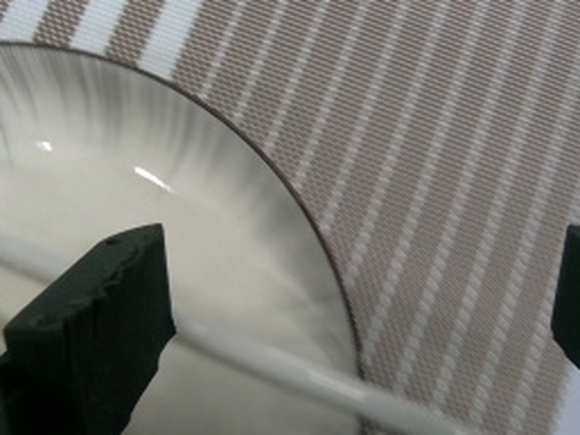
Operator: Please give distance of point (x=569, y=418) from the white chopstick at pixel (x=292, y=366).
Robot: approx 9.1 cm
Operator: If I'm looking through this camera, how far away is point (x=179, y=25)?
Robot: I'd say 16.3 cm.
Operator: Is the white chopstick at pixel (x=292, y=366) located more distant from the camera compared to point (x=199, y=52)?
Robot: no
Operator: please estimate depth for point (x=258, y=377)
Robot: It's about 14.0 cm away.
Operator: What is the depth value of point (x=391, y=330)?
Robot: 15.1 cm from the camera.
